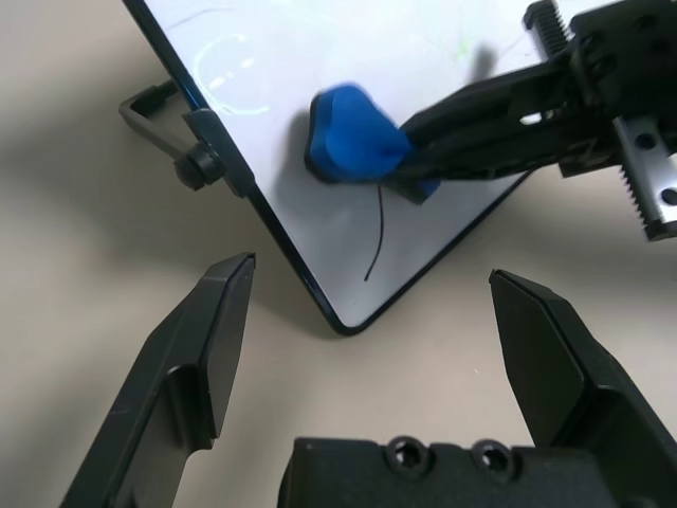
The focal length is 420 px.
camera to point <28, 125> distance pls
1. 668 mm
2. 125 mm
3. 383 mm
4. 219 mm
4
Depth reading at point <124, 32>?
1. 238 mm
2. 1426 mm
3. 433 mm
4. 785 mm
1
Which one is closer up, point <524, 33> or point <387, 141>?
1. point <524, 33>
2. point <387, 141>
2
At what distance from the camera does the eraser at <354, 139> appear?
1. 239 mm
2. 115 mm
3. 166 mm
3
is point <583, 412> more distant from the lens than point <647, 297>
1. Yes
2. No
2
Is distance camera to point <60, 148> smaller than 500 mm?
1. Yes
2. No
1
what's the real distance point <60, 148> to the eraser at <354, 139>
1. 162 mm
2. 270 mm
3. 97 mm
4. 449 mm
1
